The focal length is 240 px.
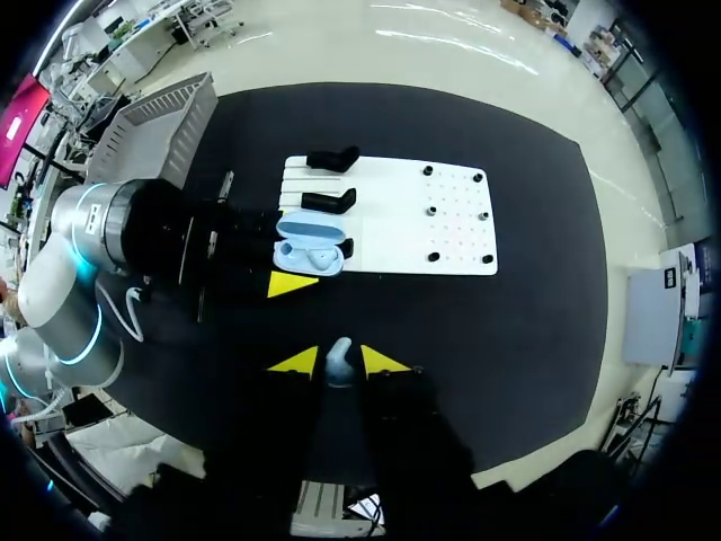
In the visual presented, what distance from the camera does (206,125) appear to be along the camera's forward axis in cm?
33.9

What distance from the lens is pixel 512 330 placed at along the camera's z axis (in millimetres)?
272

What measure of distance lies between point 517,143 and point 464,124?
11.8 centimetres

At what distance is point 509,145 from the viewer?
317mm

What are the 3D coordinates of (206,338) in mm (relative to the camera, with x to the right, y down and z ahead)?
(-195, 105, 278)

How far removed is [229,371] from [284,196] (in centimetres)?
24.9

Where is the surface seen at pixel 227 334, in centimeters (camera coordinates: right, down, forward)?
(-16.0, 9.4, 27.9)

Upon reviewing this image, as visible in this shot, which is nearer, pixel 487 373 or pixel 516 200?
pixel 487 373

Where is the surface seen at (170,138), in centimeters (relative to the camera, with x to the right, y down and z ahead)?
(-26.4, -18.8, 24.6)

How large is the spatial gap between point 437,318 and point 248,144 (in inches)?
14.87

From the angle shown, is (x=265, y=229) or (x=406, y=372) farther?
(x=265, y=229)

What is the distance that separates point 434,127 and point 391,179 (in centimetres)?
13.5

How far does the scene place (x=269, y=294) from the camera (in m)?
0.167

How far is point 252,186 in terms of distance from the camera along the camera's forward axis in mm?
312

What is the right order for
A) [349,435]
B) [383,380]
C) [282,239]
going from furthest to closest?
[349,435] → [282,239] → [383,380]

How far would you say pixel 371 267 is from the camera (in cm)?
28.5

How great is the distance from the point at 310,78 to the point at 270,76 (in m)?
0.078

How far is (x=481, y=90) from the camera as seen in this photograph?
0.319 metres

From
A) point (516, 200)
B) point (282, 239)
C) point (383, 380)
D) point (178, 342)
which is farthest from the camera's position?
point (516, 200)

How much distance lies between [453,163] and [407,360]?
0.931ft

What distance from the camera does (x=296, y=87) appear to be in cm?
34.5

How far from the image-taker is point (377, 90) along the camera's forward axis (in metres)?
0.337

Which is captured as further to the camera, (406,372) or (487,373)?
(487,373)
